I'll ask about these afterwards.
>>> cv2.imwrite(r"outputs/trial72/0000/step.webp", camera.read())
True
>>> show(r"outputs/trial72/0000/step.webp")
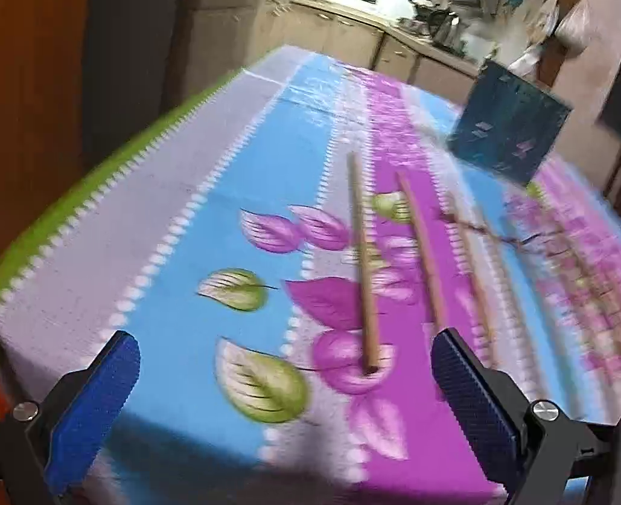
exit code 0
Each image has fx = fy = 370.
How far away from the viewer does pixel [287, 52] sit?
The range from the camera to pixel [287, 52] is 67.1 centimeters.
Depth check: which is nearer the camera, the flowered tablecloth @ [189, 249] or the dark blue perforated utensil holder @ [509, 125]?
Depth-wise, of the flowered tablecloth @ [189, 249] and the dark blue perforated utensil holder @ [509, 125], the nearer is the flowered tablecloth.
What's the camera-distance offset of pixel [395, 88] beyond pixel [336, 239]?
Measured from the camera, pixel [395, 88] sits behind pixel [336, 239] by 43.6 centimeters.
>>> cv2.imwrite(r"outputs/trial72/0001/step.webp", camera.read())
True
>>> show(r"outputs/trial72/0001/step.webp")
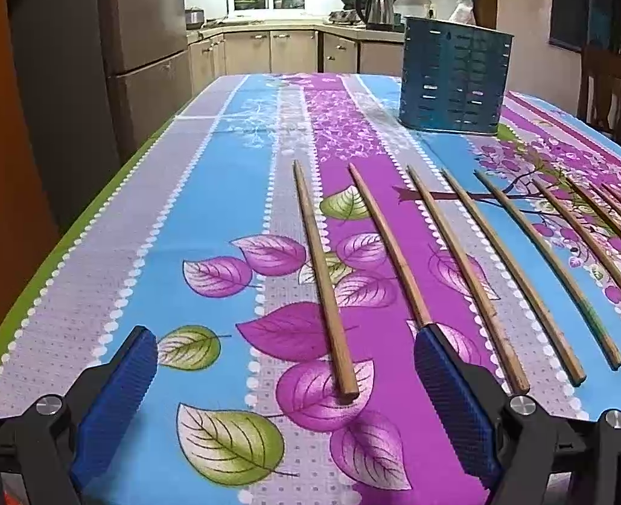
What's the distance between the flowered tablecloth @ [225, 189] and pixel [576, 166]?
Going straight from the flowered tablecloth @ [225, 189] to pixel [576, 166] covers 43.2 centimeters.
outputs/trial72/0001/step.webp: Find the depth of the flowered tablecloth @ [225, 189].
The depth at the flowered tablecloth @ [225, 189] is 30.1 centimeters.
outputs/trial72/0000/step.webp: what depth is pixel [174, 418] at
Relative to the camera, pixel [174, 418] sits at a depth of 13.5 centimeters.
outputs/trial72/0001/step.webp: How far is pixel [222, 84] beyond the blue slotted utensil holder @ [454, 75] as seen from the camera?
Along the optical axis, pixel [222, 84] is offset behind the blue slotted utensil holder @ [454, 75] by 26.1 centimeters.
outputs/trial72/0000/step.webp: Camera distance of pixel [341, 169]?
The depth at pixel [341, 169] is 33.7 centimeters.
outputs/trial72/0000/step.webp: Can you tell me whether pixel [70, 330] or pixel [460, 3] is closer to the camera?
Of pixel [70, 330] and pixel [460, 3], the camera is closer to pixel [70, 330].
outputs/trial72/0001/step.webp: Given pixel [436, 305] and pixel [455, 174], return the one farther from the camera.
Of pixel [436, 305] and pixel [455, 174], the camera is farther from pixel [455, 174].
